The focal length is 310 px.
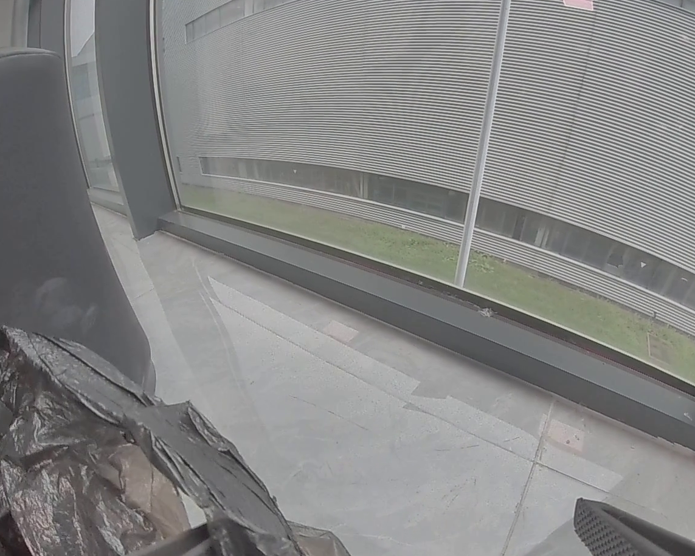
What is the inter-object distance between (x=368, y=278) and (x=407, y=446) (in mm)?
315

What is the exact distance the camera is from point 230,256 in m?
0.772

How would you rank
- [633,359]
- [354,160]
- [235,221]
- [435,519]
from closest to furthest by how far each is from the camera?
[435,519]
[633,359]
[354,160]
[235,221]

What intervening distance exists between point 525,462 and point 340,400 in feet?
0.818

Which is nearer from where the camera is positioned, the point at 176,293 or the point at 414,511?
the point at 414,511

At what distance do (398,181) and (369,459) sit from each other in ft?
1.385

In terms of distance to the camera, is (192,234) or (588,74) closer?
(588,74)

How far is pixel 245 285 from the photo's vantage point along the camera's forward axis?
0.663 m

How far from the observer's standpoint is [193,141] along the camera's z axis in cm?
83.6

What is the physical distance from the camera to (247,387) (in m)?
0.421

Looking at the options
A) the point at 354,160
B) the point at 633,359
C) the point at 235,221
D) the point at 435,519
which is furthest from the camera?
the point at 235,221

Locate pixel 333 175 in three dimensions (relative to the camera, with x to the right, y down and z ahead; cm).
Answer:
(-3.0, -19.1, 60.2)

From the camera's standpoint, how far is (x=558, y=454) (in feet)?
0.942

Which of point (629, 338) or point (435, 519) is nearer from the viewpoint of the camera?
point (435, 519)

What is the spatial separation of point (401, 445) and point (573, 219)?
397mm

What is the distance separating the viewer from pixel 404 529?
0.799ft

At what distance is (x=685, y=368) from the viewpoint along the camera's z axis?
0.289 meters

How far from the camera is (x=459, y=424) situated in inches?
13.68

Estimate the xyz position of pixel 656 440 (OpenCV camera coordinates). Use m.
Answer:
(0.431, 0.213, 0.266)

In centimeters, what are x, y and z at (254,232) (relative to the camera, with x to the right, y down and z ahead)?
(-22.8, -11.4, 79.1)

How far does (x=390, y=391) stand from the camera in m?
0.406

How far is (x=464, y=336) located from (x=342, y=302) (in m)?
0.232

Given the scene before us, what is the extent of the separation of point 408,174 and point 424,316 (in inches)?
9.07
